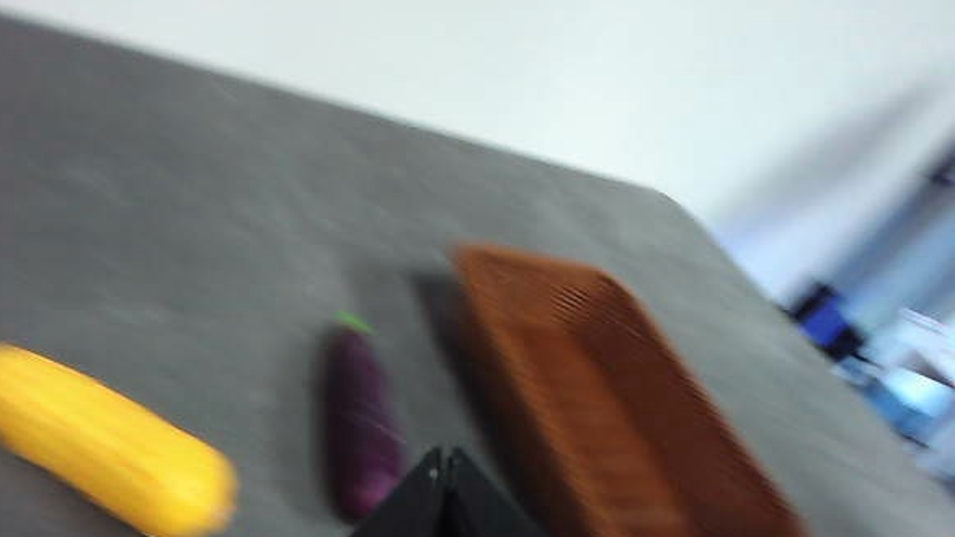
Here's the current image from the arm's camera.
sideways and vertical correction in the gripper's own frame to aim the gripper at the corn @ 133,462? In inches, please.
Left: 5.2 inches, down: 3.7 inches.

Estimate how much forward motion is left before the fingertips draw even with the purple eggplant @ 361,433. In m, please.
0.236 meters.

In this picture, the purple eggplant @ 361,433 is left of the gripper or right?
Left.

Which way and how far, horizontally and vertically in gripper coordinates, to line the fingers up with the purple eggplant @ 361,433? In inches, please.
Left: 1.8 inches, down: 4.8 inches.

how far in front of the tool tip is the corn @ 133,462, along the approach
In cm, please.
16.1 centimeters.

